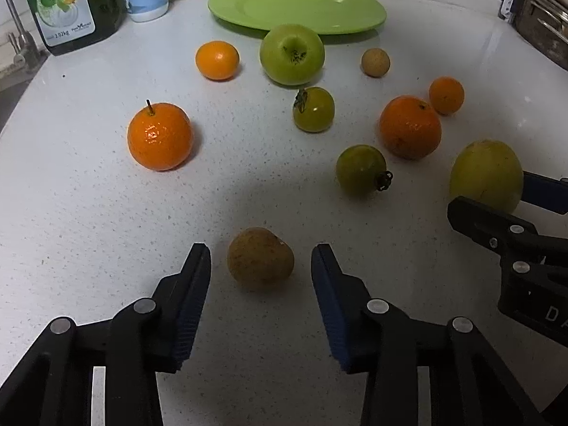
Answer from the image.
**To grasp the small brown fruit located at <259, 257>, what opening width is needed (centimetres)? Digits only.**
2.8

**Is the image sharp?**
No, slightly soft and grainy.

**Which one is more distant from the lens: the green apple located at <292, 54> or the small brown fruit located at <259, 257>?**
green apple

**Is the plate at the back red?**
No, it's green.

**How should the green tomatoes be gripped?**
Gently, to avoid bruising them.

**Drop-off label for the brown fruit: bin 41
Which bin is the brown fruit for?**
The brown fruit should go in bin 41.

